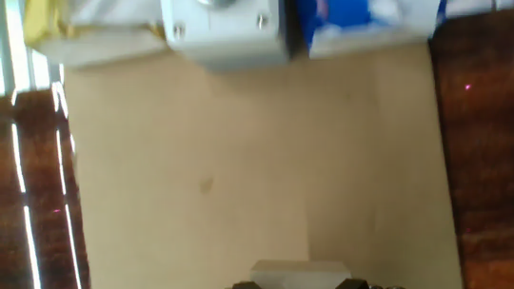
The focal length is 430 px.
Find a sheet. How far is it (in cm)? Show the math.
Pixel: (238, 162)
Edges: (82, 208), (447, 192)
Apparent size = sqrt((447 - 82)**2 + (208 - 192)**2) = 365 px
Real size ~ 29.2 cm
Distance from the camera = focal length * real size / apparent size = 430 * 29.2 / 365 = 34.4 cm
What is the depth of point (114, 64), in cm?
34.8
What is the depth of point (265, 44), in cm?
27.8
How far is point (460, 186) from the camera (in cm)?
33.2
